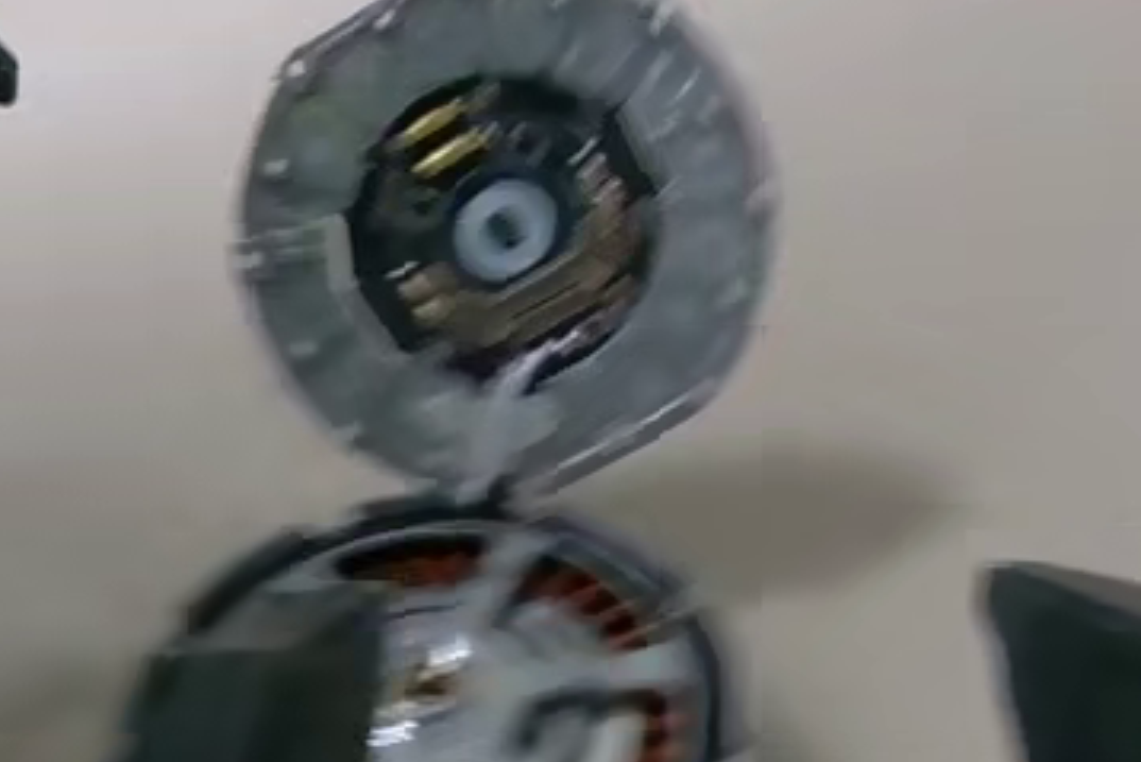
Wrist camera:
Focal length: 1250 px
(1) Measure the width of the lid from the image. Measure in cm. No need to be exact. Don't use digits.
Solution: Nine centimetres.
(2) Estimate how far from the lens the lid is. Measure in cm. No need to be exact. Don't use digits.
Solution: Twenty-one centimetres.
